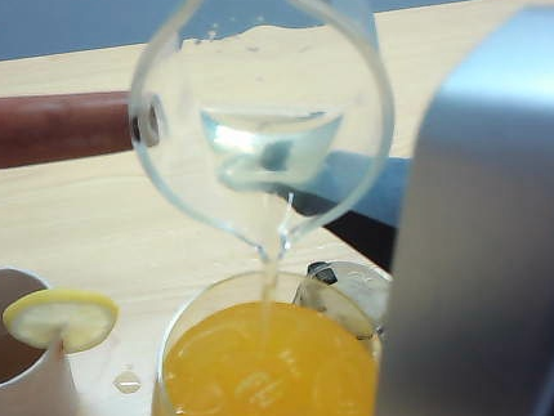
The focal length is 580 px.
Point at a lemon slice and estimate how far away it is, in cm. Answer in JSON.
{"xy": [75, 317], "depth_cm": 28.8}
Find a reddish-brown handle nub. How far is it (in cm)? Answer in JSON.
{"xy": [18, 130], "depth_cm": 15.1}
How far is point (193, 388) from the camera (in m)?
0.170
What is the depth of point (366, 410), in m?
0.168
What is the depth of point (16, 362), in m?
0.357
